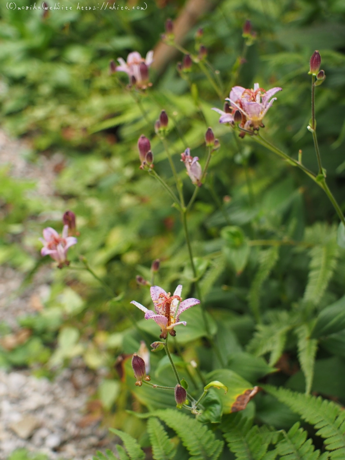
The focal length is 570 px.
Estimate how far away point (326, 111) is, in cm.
51.5
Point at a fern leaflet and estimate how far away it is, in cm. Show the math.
Pixel: (307, 353)
Opposite edges: (304, 324), (309, 392)
Apparent size = √((309 − 304)² + (392 − 324)²) = 68 px
Physical size ≈ 4.4 cm
Distance = focal length × physical size ÷ apparent size = 570 × 4.4 ÷ 68 = 36.9 cm
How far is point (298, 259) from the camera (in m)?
0.461
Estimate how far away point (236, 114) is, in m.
0.316
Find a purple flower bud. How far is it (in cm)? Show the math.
Pixel: (139, 370)
Opposite edges: (135, 353), (142, 384)
Apparent size = √((142 − 135)² + (384 − 353)²) = 32 px
Physical size ≈ 1.7 cm
Distance = focal length × physical size ÷ apparent size = 570 × 1.7 ÷ 32 = 30.3 cm
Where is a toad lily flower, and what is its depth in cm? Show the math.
Pixel: (166, 309)
Opposite edges: (131, 302), (200, 302)
Apparent size = 200 − 131 = 69 px
Physical size ≈ 3.7 cm
Distance = focal length × physical size ÷ apparent size = 570 × 3.7 ÷ 69 = 30.6 cm
